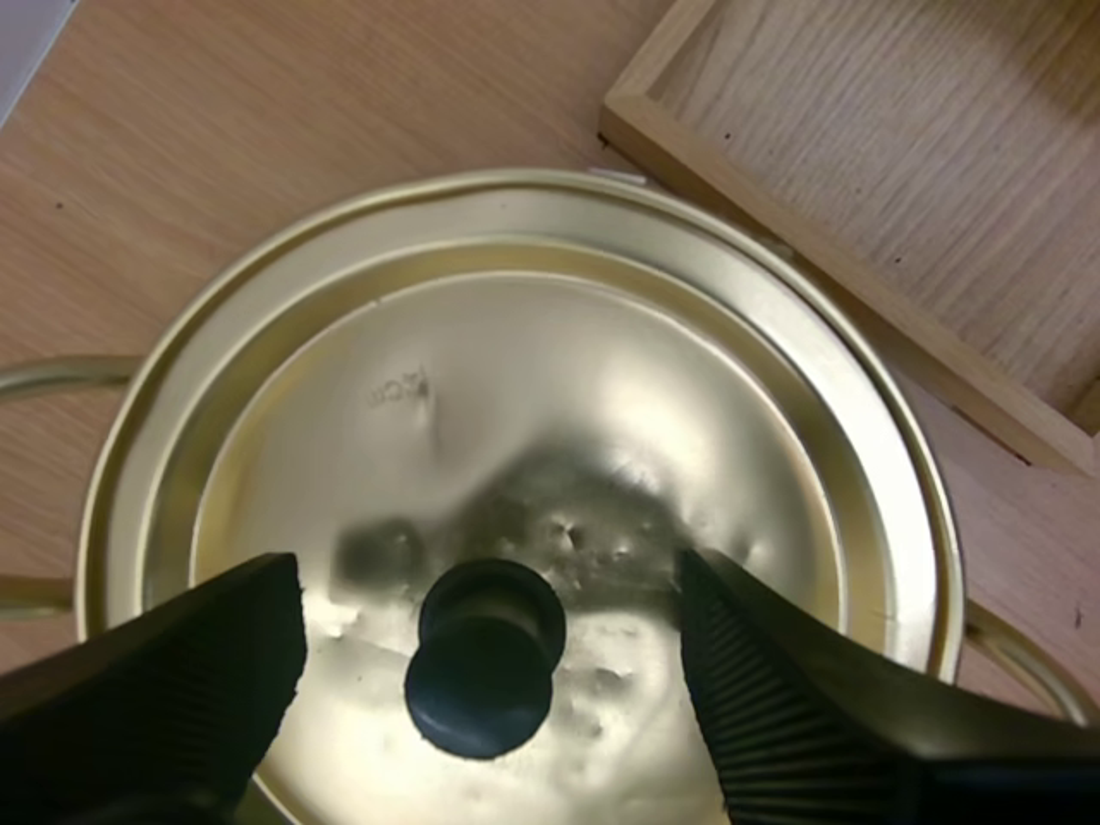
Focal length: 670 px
[INFO] the black knob length: 3.2 cm.
[INFO] the black knob physical width: 2.1 cm.
[INFO] closer to viewer the lid vs the wooden tray: The lid.
